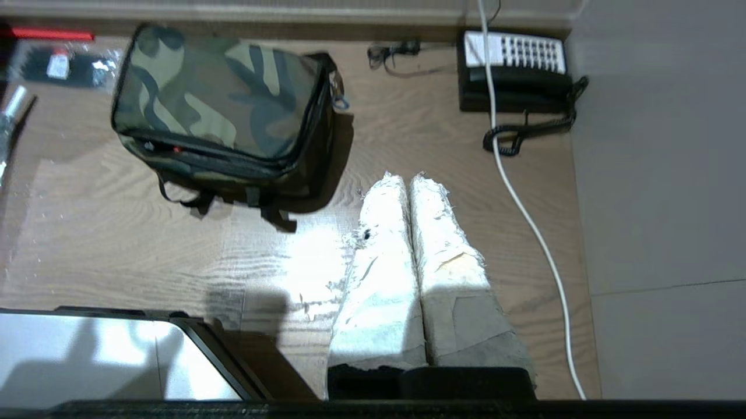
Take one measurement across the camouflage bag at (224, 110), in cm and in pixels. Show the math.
True size ≈ 29.6 cm
Opposite edges: (209, 203), (236, 39)
Size in pixels = sqrt((236 - 209)^2 + (203 - 39)^2) = 166 px
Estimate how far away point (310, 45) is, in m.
0.794
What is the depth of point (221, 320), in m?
0.646
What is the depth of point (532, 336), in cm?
64.1
